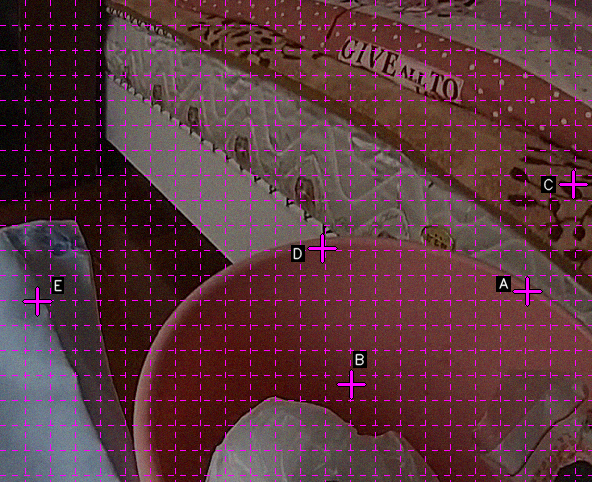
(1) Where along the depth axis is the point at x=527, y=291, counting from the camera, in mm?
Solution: 274 millimeters
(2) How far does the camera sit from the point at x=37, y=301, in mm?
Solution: 252 millimeters
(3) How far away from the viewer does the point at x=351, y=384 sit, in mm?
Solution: 320 millimeters
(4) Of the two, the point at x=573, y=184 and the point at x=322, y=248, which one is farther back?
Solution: the point at x=573, y=184
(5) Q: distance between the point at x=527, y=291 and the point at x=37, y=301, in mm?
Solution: 249 millimeters
